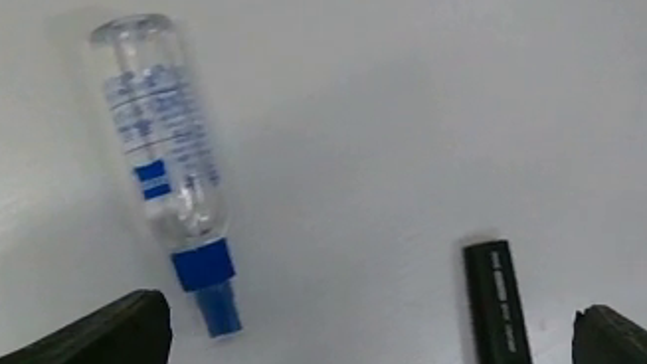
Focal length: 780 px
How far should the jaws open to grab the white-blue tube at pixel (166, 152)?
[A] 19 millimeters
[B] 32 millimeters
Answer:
B
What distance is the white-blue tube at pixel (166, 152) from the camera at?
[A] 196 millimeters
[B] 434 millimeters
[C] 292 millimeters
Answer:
C
